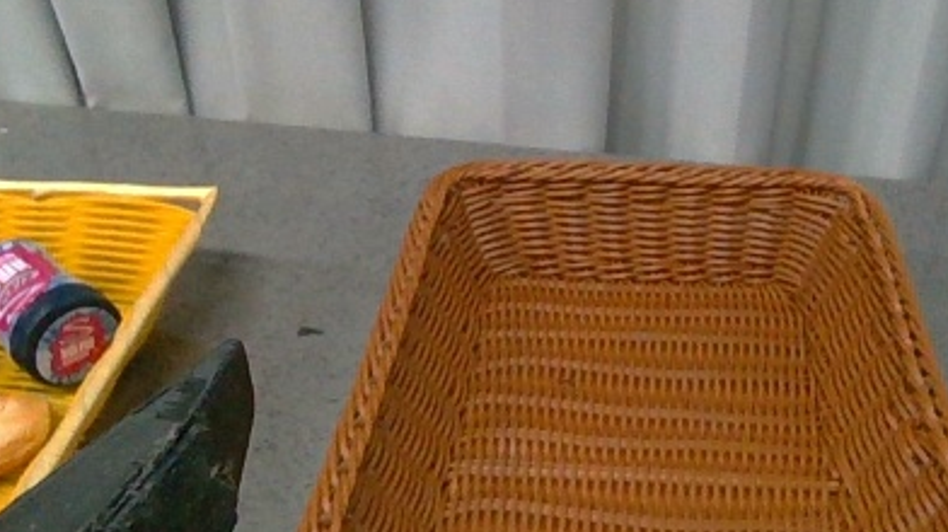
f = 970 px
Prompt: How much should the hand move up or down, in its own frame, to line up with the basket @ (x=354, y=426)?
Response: Down by 21.1cm.

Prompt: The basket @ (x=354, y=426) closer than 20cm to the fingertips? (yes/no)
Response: No.

